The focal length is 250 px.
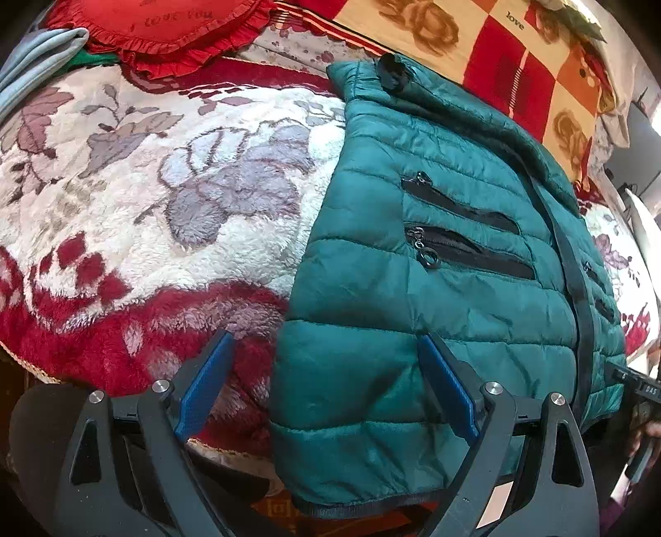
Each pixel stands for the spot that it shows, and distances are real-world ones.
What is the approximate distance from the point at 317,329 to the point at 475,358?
0.273 feet

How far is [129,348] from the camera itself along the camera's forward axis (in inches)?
4.02

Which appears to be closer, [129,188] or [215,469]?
[215,469]

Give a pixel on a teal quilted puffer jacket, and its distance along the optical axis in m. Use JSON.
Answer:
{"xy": [434, 256], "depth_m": 0.133}

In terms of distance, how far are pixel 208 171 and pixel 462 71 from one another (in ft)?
1.713

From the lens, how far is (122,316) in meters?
0.108

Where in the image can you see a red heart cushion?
[165, 29]

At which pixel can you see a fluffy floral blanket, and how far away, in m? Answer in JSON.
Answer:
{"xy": [165, 198], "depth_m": 0.147}

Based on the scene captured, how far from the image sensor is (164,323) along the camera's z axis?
0.112m

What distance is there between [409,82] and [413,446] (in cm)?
31.3

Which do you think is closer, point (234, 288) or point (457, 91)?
point (234, 288)

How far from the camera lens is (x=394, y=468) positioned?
0.081m

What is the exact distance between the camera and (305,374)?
0.095m

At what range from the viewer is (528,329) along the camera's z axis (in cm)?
11.7

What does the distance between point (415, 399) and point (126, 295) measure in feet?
0.529

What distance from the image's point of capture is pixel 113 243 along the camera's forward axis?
0.411ft

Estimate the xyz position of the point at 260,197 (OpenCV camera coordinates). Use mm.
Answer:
(-42, -46, 150)

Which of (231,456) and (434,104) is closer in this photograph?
(231,456)

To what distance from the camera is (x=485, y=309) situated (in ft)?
0.404

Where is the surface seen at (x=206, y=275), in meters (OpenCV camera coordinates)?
(-0.065, 0.003, 0.127)
